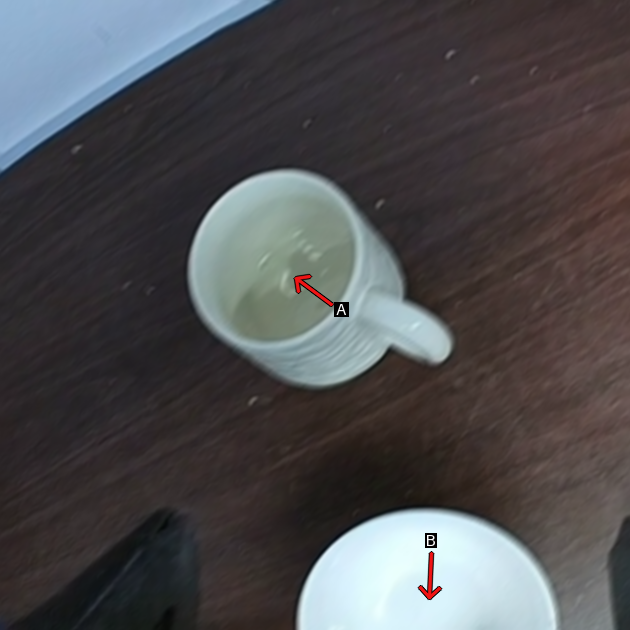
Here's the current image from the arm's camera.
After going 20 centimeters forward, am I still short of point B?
No

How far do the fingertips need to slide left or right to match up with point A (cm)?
6.5 centimeters to the left, approximately.

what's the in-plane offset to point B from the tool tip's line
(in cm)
Move the gripper 1.3 centimeters to the right and 19.6 centimeters down.

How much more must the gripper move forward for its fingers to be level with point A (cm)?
About 24.6 centimeters.

